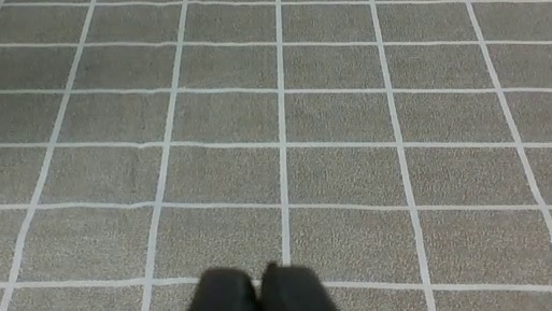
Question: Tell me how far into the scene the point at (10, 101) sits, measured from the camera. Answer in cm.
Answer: The point at (10, 101) sits about 43.6 centimetres away.

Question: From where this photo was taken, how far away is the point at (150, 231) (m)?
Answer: Approximately 0.369 metres.

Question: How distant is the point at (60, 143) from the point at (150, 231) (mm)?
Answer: That's roughly 69 millimetres.

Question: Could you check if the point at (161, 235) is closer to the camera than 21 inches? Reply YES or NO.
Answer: YES

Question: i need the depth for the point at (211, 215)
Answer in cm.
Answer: 37.7 centimetres, roughly.

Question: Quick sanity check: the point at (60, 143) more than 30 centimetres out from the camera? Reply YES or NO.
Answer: YES

